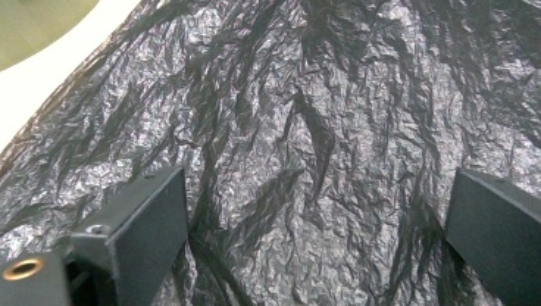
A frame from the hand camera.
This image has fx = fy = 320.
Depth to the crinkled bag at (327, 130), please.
Around 127 millimeters
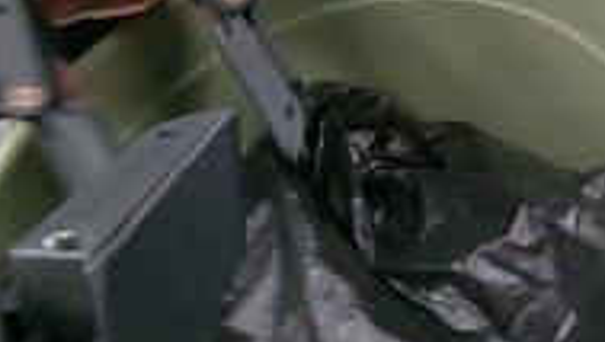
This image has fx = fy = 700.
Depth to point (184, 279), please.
Around 82 millimeters
